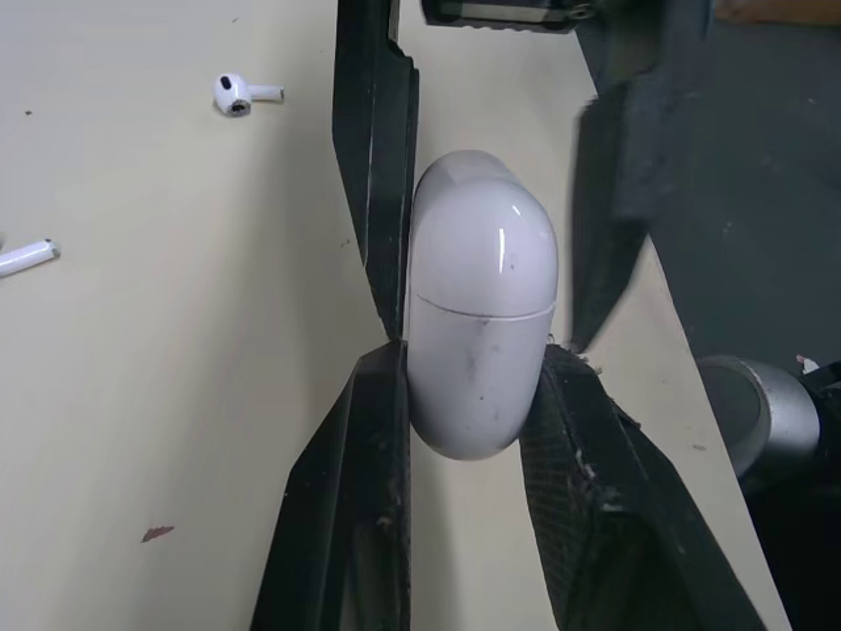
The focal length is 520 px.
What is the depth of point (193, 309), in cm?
16.1
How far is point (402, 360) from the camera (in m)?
0.080
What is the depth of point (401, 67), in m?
0.096
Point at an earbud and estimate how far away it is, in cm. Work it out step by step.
Location: (234, 95)
Edges: (214, 95), (283, 95)
Apparent size = 283 - 214 = 69 px
Real size: about 2.8 cm
Distance = focal length * real size / apparent size = 520 * 2.8 / 69 = 21.1 cm
